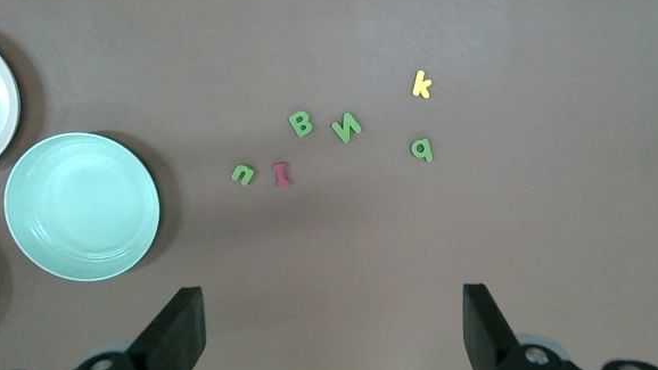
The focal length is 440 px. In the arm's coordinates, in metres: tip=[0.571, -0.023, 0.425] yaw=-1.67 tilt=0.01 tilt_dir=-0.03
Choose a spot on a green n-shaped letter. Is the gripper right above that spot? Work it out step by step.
Green n-shaped letter: at (350, 123)
Spot straight below the gripper: (352, 143)
Error right in the picture ≈ -0.003 m
Error up in the picture ≈ 0.027 m
Picture right, in the arm's axes = (cos(yaw), sin(yaw)) = (cos(-1.67), sin(-1.67)) = (-0.099, -0.995)
Picture up, in the arm's axes = (-sin(yaw), cos(yaw)) = (0.995, -0.099)
Move = error right · picture right + error up · picture up = -0.003 · (-0.099, -0.995) + 0.027 · (0.995, -0.099) = (0.027, 0.000) m
Target = tip + move = (0.571, -0.023) + (0.027, 0.000) = (0.598, -0.023) m
Distance to move = √(0.027² + 0.000²) = 0.027 m
Lined up (within 0.02 m)? 0.027 ≥ 0.02, so no
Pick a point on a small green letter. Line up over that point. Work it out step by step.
Small green letter: at (420, 147)
Spot straight below the gripper: (352, 143)
Error right in the picture ≈ 0.091 m
Error up in the picture ≈ -0.007 m
Picture right, in the arm's axes = (cos(yaw), sin(yaw)) = (cos(-1.67), sin(-1.67)) = (-0.099, -0.995)
Picture up, in the arm's axes = (-sin(yaw), cos(yaw)) = (0.995, -0.099)
Move = error right · picture right + error up · picture up = 0.091 · (-0.099, -0.995) + (-0.007) · (0.995, -0.099) = (-0.016, -0.090) m
Target = tip + move = (0.571, -0.023) + (-0.016, -0.090) = (0.555, -0.113) m
Distance to move = √((-0.016)² + (-0.090)²) = 0.091 m
Already lined up (within 0.02 m)? 0.091 ≥ 0.02, so no
